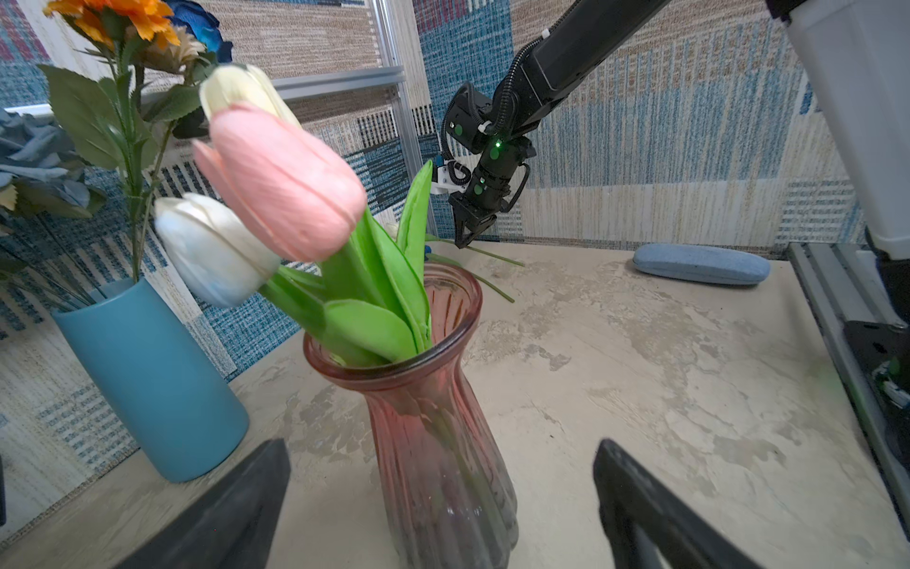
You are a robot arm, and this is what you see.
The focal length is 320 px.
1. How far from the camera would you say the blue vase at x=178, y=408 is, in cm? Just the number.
34.5
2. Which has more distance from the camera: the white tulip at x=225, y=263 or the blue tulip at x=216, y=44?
blue tulip
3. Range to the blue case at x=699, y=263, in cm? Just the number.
46.5
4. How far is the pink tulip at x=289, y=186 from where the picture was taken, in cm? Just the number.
8.3
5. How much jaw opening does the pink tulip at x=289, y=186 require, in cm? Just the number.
3.0
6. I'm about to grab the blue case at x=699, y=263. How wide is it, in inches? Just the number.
2.2
